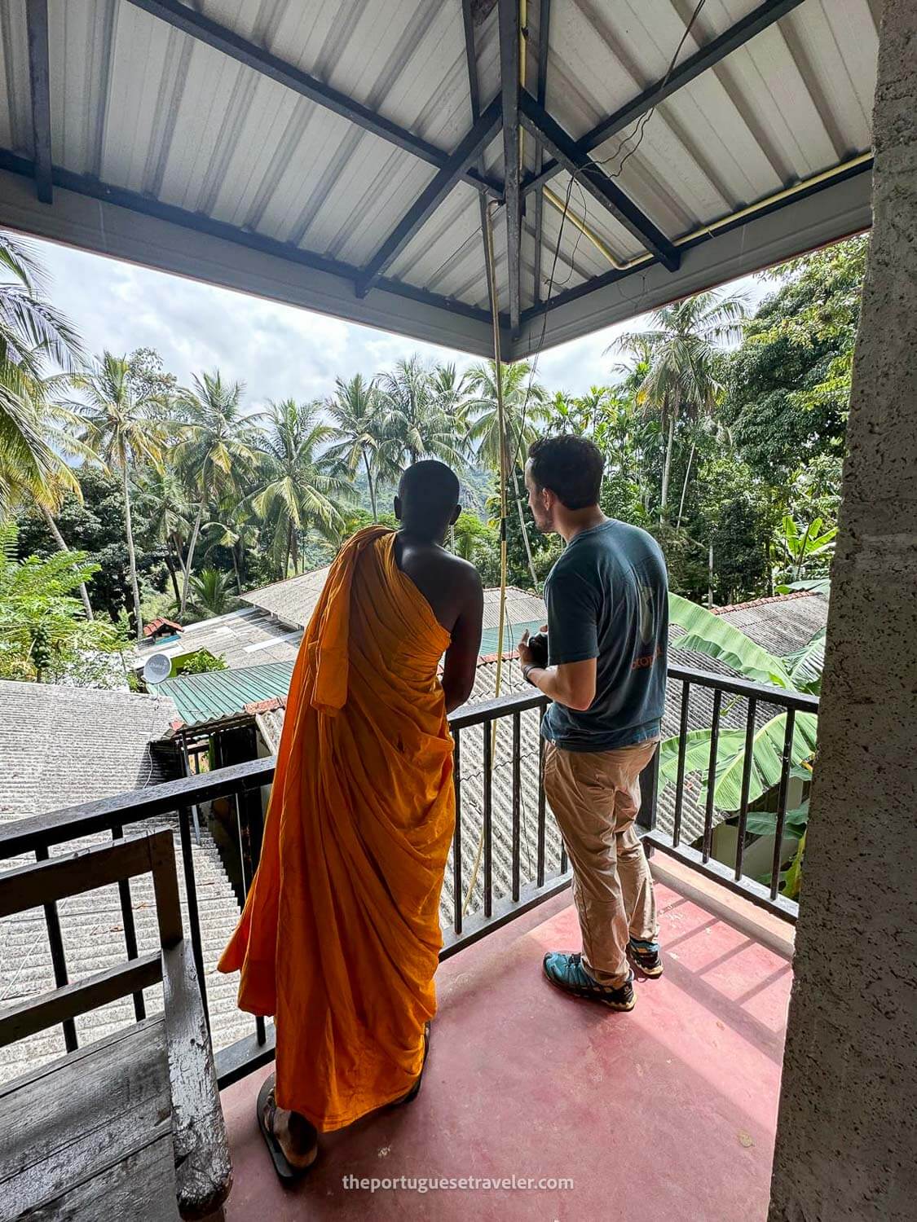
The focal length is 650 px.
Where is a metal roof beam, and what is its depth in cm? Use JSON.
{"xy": [709, 258], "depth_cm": 212.6}
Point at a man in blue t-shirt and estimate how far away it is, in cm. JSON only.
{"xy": [597, 715], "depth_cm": 173.6}
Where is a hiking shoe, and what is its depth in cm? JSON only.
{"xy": [584, 982], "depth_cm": 188.7}
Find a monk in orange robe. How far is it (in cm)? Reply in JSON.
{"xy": [361, 828], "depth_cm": 147.6}
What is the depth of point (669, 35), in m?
1.619
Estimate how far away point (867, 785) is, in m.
0.817
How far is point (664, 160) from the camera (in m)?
1.925
